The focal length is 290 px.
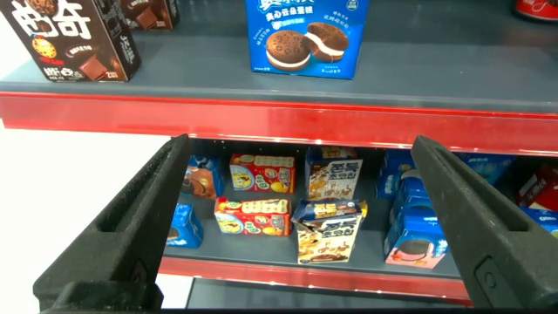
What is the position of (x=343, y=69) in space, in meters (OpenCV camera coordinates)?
(0.065, -0.092, 0.286)

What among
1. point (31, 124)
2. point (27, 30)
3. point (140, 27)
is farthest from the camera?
point (140, 27)

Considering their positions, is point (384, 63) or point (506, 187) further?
point (506, 187)

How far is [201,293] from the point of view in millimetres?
847

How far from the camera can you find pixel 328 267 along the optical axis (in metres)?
0.566

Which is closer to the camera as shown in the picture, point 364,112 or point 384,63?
point 364,112

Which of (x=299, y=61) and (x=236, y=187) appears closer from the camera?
(x=299, y=61)

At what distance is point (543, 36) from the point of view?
0.357 m

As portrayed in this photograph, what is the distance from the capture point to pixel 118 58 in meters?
0.278

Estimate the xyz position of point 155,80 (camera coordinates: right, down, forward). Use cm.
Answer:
(-12.7, -8.3, 29.4)

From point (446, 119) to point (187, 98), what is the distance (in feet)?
0.812

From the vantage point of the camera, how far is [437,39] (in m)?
0.352

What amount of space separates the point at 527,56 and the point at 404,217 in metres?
0.289

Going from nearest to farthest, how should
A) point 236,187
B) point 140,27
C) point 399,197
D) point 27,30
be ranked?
point 27,30
point 140,27
point 399,197
point 236,187

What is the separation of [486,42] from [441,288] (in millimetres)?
457

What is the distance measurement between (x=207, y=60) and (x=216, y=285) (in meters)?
0.722

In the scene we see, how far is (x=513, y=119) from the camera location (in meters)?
0.260

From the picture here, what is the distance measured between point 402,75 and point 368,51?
59mm

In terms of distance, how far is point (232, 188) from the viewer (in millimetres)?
689

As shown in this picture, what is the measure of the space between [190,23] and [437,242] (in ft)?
1.733

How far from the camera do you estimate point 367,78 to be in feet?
0.961

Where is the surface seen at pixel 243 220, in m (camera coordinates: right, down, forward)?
(-0.070, 0.120, 0.572)

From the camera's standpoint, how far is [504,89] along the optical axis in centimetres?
27.8
